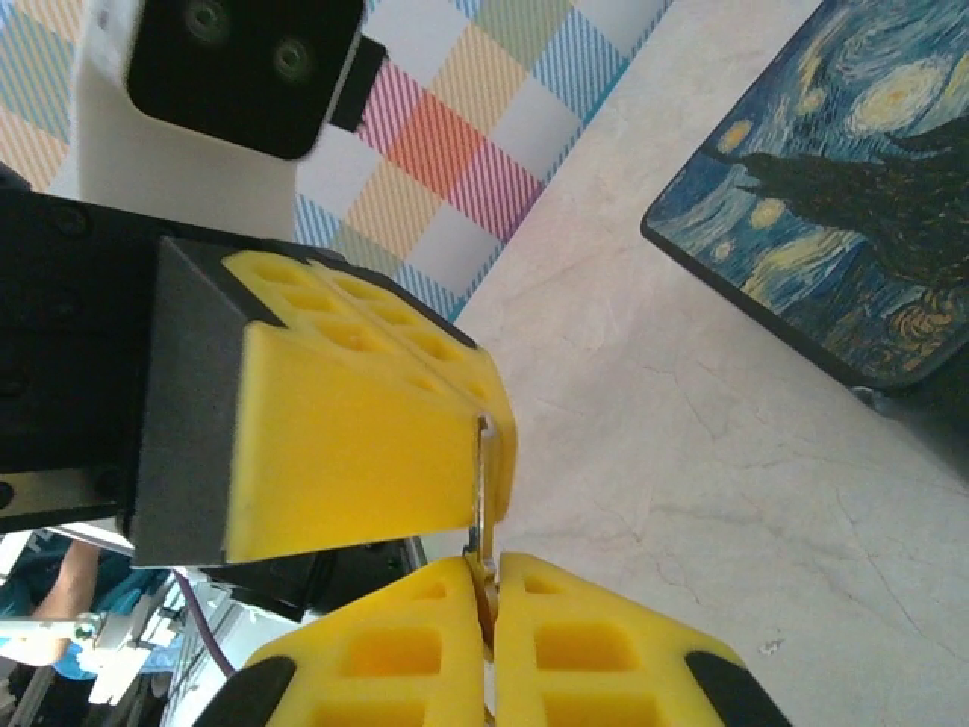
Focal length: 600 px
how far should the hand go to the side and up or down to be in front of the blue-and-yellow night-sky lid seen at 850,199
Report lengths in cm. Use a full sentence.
To aim the arm at the blue-and-yellow night-sky lid seen at 850,199, jog it 12.5 centimeters right and 3.4 centimeters up.

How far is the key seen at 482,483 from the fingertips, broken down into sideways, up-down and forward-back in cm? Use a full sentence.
Measured from the fingertips in the gripper frame, the key seen at 482,483 lies 0.1 centimeters left, 2.1 centimeters up and 0.1 centimeters back.

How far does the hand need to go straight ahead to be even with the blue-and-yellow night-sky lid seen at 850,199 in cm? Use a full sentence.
The approach-axis offset between the TCP and the blue-and-yellow night-sky lid seen at 850,199 is 13.9 centimeters.

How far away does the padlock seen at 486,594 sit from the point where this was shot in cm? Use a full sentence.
The distance from the camera to the padlock seen at 486,594 is 7.7 centimeters.

